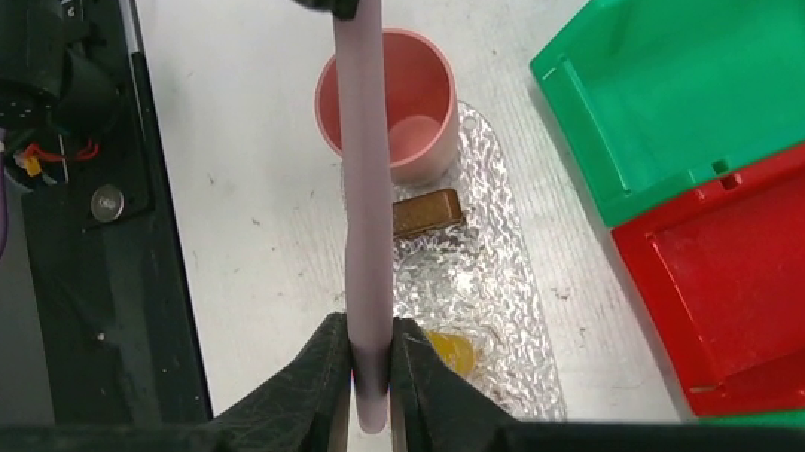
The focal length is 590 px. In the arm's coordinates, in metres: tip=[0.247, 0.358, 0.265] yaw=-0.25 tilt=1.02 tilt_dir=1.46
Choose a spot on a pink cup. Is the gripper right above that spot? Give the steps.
Pink cup: at (421, 92)
Spot straight below the gripper: (458, 334)
Offset right in the picture ≈ -0.017 m
Offset up in the picture ≈ 0.157 m
Picture right, in the arm's axes = (cos(yaw), sin(yaw)) = (cos(-0.25), sin(-0.25)) = (0.969, -0.247)
Picture up, in the arm's axes = (-sin(yaw), cos(yaw)) = (0.247, 0.969)
Move = offset right · picture right + offset up · picture up = -0.017 · (0.969, -0.247) + 0.157 · (0.247, 0.969) = (0.022, 0.156) m
Target = tip + move = (0.247, 0.358) + (0.022, 0.156) = (0.269, 0.514) m
Distance to move = √(0.022² + 0.156²) = 0.158 m
Lined up (within 0.02 m)? 0.158 ≥ 0.02, so no
